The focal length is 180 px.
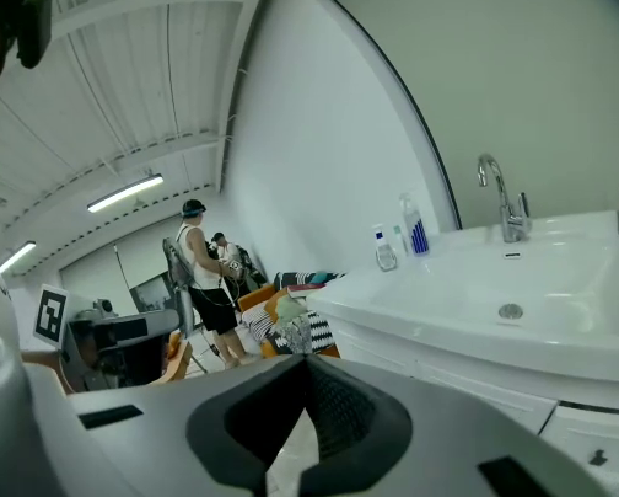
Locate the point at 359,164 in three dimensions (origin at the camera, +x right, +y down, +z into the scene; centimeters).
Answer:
(24.0, -41.2, 85.4)

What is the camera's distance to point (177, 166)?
8.498ft

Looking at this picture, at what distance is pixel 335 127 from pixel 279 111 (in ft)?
2.065

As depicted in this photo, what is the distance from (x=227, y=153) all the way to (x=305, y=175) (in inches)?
86.11

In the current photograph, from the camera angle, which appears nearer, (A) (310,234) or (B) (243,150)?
(A) (310,234)

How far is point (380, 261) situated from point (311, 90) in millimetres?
1022

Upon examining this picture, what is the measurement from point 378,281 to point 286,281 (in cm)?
163.3

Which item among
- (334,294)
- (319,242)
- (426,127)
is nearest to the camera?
(334,294)

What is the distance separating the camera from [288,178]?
1453 millimetres

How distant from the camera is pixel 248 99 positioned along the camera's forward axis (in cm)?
154.1

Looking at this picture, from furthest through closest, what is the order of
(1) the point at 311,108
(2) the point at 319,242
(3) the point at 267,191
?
(3) the point at 267,191
(2) the point at 319,242
(1) the point at 311,108

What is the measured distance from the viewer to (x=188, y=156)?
252.1 centimetres

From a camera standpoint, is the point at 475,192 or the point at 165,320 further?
the point at 475,192

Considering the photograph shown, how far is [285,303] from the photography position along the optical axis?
3.909 ft

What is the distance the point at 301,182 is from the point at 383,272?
952mm

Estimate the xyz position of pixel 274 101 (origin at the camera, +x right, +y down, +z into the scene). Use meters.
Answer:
(-0.265, -1.135, 1.229)

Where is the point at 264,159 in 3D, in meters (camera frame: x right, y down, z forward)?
(-0.427, -0.861, 1.684)

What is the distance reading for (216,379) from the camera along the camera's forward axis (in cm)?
6.7

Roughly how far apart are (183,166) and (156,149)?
2.617 feet

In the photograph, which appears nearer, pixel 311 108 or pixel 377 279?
pixel 377 279

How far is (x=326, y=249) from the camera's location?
1.340 meters

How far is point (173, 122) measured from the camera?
5.769ft

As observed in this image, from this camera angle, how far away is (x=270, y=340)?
2.956 ft
